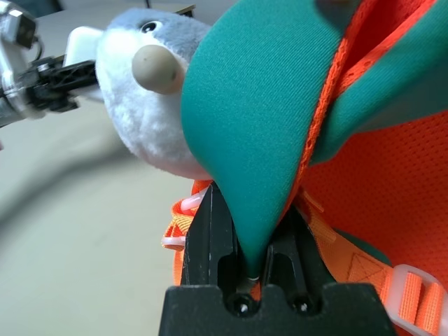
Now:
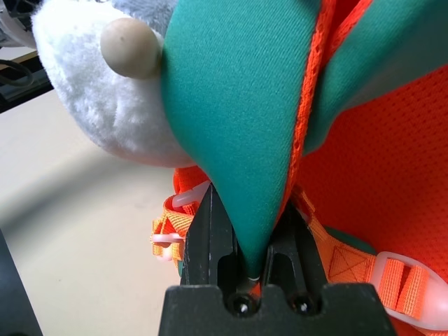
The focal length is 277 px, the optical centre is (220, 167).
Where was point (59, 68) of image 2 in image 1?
moved
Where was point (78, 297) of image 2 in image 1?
out of view
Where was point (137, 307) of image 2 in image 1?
out of view
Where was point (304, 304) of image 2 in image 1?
on the gripper
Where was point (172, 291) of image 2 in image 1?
on the gripper
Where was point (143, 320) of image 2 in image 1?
out of view
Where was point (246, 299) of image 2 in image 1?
on the gripper
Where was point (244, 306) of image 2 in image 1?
on the gripper
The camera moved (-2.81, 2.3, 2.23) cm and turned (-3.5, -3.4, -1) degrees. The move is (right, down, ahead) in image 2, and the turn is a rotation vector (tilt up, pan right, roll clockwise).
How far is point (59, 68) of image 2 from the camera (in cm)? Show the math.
In image 1: it moved, so can't triangulate
Depth ≈ 9.6 cm
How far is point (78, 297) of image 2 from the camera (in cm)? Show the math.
In image 1: out of view, so can't triangulate
Depth ≈ 25.8 cm
